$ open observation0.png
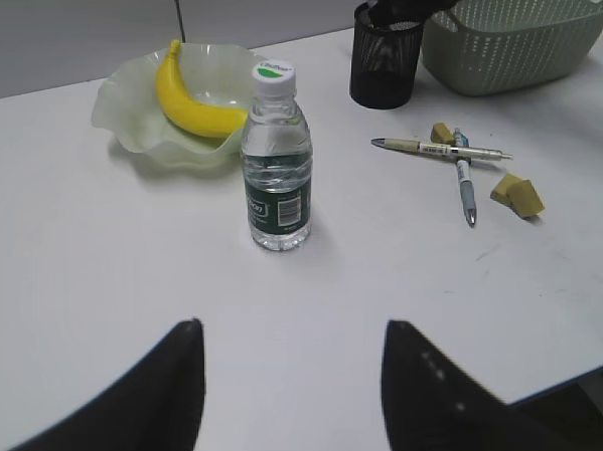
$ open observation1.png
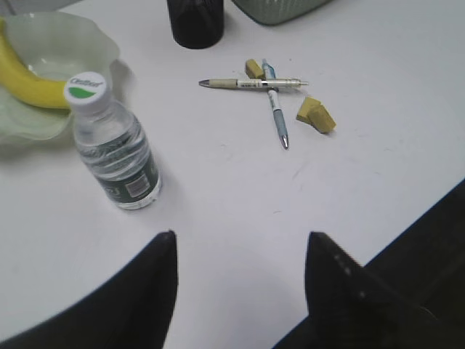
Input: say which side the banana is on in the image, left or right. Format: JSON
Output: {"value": "left"}
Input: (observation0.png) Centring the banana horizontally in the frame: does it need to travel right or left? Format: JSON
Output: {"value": "right"}
